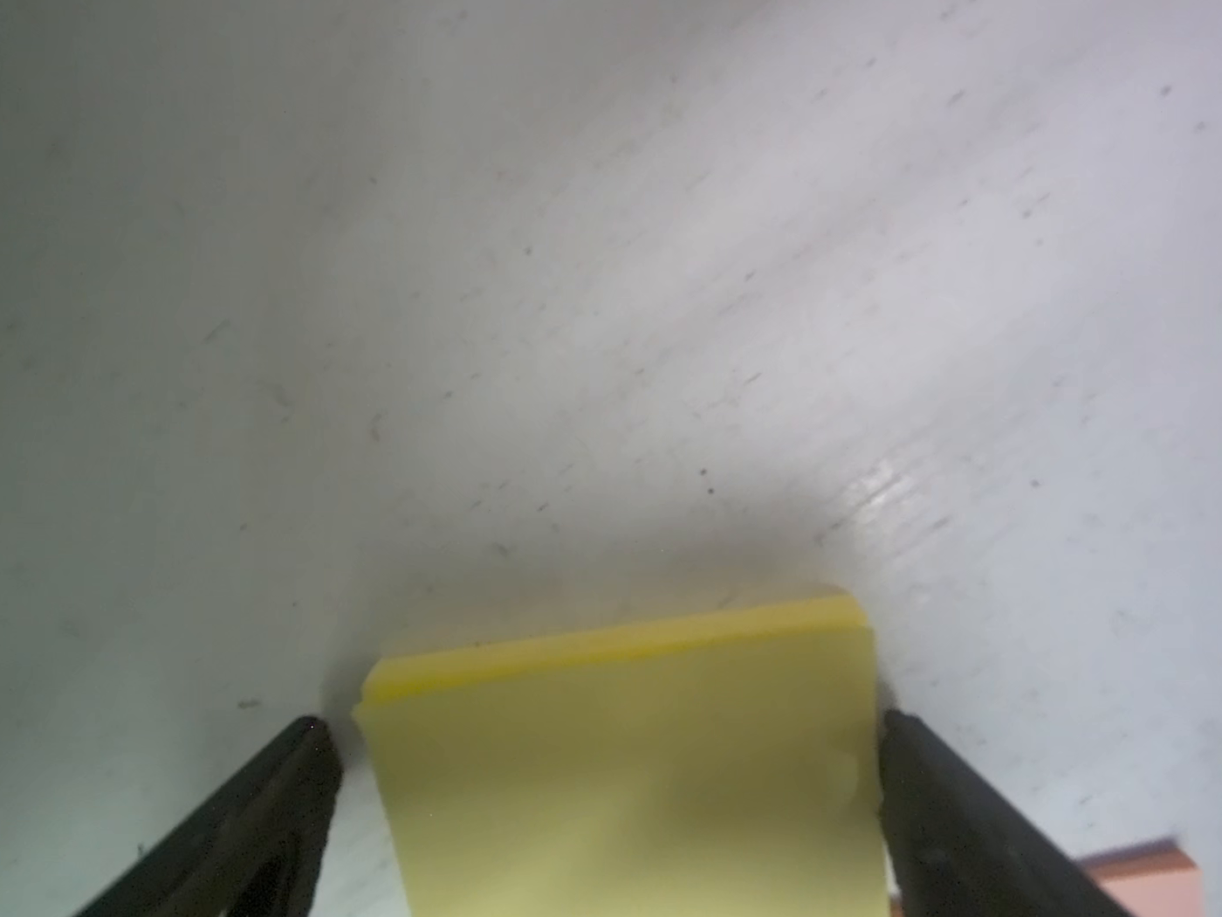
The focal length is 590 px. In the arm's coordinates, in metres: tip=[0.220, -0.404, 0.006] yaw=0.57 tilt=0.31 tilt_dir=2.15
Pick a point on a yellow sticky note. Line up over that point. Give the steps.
Yellow sticky note: pixel (628, 783)
Going straight down, the gripper lands at: (621, 747)
Offset right in the picture ≈ 0.001 m
Offset up in the picture ≈ 0.003 m
Picture right, in the arm's axes = (cos(yaw), sin(yaw)) = (cos(0.57), sin(0.57)) = (0.842, 0.540)
Picture up, in the arm's axes = (-sin(yaw), cos(yaw)) = (-0.540, 0.842)
Move = offset right × picture right + offset up × picture up = 0.001 × (0.842, 0.540) + 0.003 × (-0.540, 0.842) = (-0.001, 0.003) m
New position = tip + move = (0.220, -0.404) + (-0.001, 0.003) = (0.219, -0.401) m
Distance to move = √((-0.001)² + 0.003²) = 0.003 m
Lined up before the move (within 0.02 m)? 0.003 < 0.02, so yes
